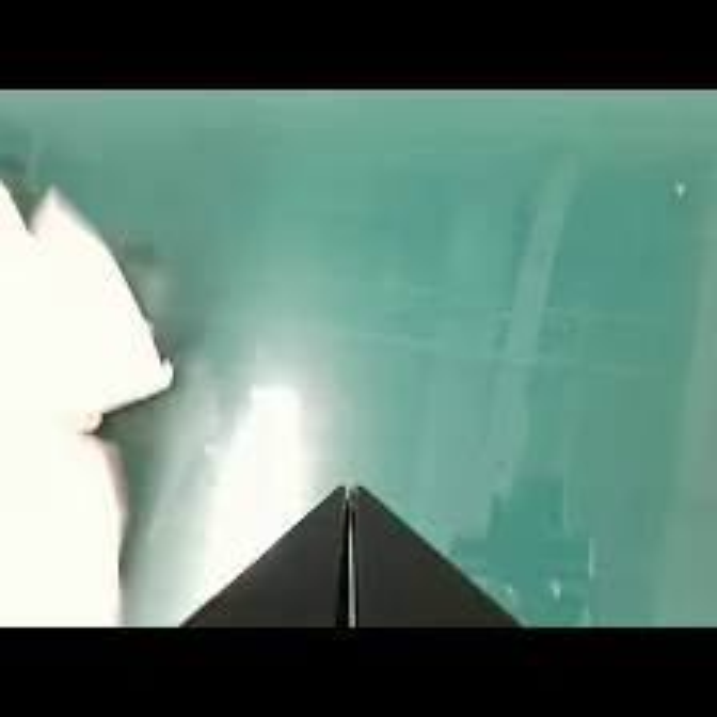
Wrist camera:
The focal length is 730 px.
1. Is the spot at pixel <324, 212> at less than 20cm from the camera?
no
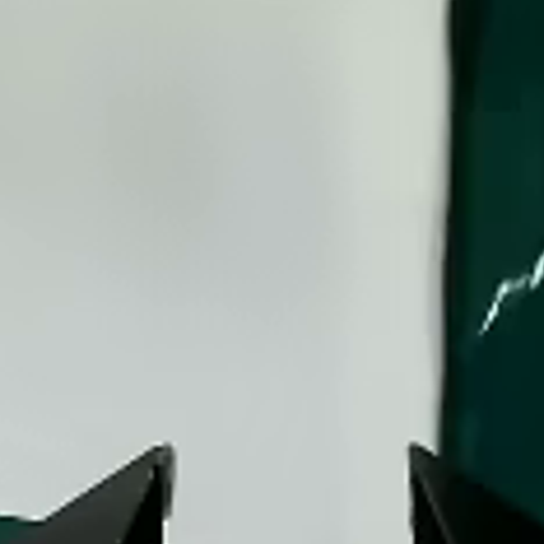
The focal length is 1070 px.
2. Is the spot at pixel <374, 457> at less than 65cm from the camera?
yes
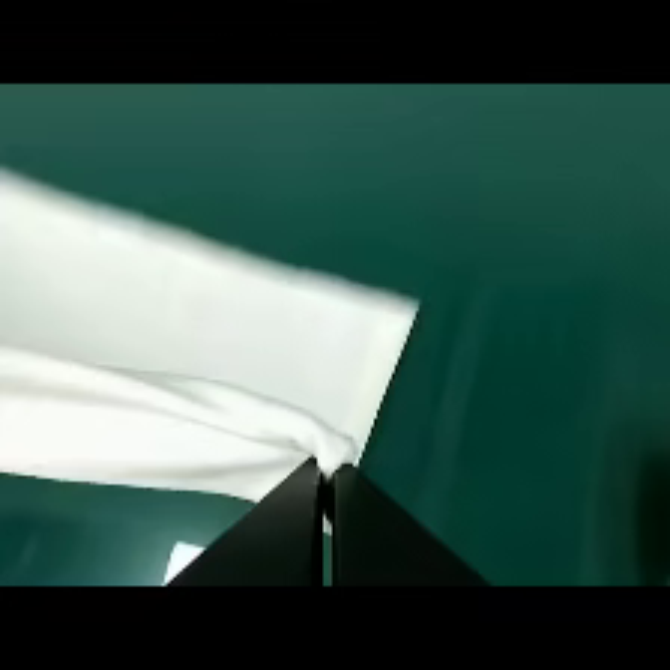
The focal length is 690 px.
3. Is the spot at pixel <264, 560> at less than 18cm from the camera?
yes
